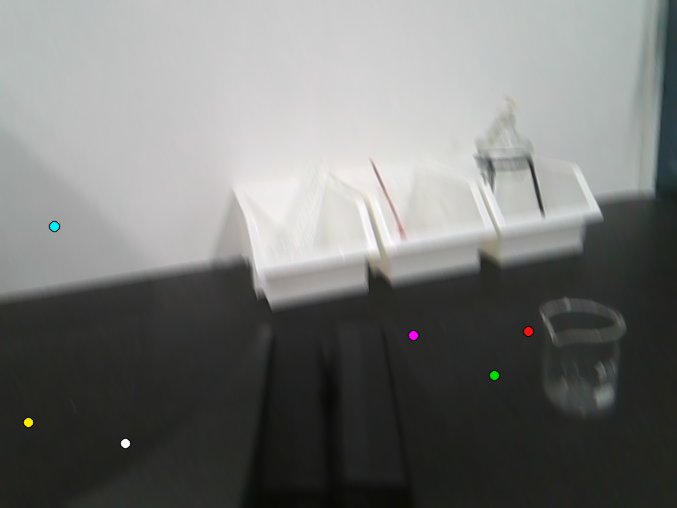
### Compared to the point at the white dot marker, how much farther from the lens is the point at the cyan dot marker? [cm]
33.1

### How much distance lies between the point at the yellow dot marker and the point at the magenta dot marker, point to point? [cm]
36.9

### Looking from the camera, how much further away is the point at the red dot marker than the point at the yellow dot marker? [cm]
7.8

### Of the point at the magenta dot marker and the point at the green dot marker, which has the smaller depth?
point at the green dot marker

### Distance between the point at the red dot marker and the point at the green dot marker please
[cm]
9.3

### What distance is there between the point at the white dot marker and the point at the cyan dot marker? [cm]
44.1

